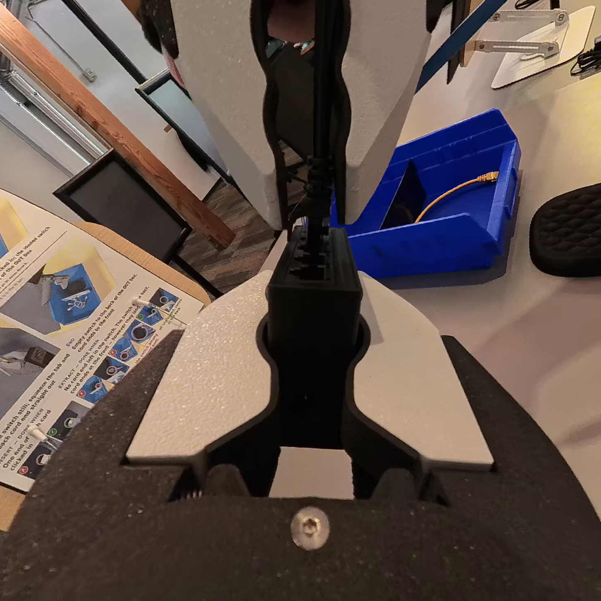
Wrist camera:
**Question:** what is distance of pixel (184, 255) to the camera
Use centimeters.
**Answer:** 414.6 centimeters.

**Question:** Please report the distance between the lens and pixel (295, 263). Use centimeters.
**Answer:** 9.4 centimeters.

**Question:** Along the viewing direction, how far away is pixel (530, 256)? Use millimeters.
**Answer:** 382 millimeters.

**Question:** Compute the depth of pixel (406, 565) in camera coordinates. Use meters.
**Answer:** 0.046 meters.

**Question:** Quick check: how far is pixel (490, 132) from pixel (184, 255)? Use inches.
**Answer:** 160.3 inches.

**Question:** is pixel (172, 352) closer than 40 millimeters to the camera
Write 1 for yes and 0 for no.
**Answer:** 0

